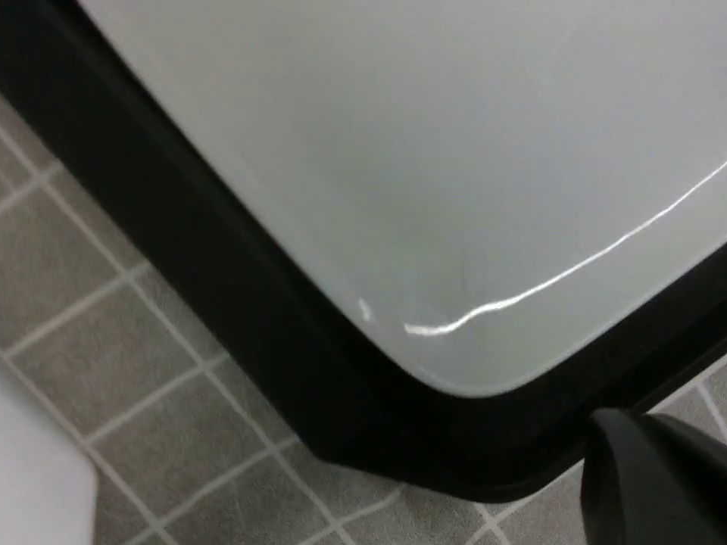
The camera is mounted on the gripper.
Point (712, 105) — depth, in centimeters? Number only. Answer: 22.5
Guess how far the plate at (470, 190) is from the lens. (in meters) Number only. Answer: 0.217
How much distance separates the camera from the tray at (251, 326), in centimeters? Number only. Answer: 19.9
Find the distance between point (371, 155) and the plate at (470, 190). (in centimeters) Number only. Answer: 3.4
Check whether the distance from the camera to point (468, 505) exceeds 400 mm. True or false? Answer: false
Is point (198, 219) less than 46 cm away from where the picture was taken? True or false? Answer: true
